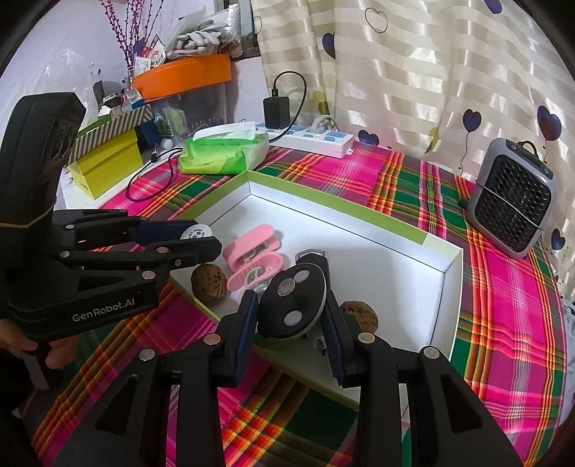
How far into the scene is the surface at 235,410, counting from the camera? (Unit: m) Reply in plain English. The depth of the surface at 235,410 is 0.107 m.
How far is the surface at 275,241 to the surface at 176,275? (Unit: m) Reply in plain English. The straight-line distance between the surface at 275,241 and the surface at 176,275 is 0.099 m.
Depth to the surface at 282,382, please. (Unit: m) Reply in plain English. The depth of the surface at 282,382 is 0.121 m.
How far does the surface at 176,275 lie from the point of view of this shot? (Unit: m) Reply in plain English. The surface at 176,275 appears at a camera distance of 0.186 m.
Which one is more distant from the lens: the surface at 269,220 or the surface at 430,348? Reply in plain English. Comparing the surface at 430,348 and the surface at 269,220, the more distant object is the surface at 269,220.
